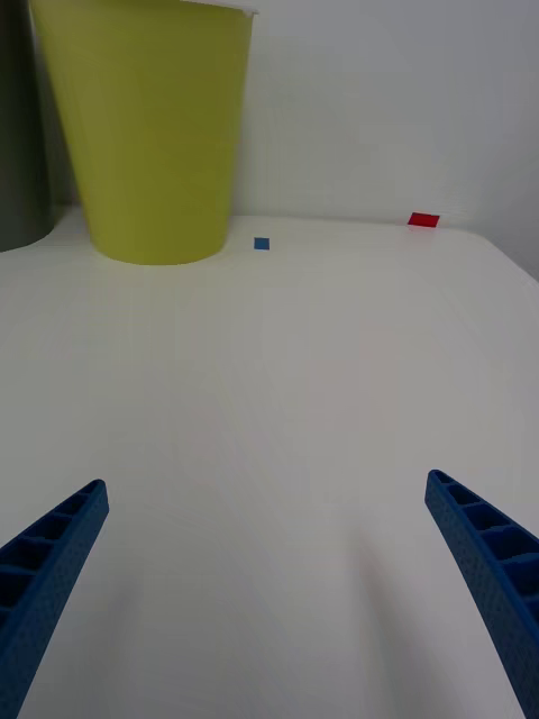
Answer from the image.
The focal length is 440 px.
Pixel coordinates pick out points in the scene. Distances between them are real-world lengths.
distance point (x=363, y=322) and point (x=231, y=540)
251 mm.
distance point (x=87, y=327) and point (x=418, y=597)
307 mm.
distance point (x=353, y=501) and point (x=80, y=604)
145 mm.
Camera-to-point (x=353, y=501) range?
248 mm.
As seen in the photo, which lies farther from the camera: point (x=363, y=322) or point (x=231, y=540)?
Point (x=363, y=322).
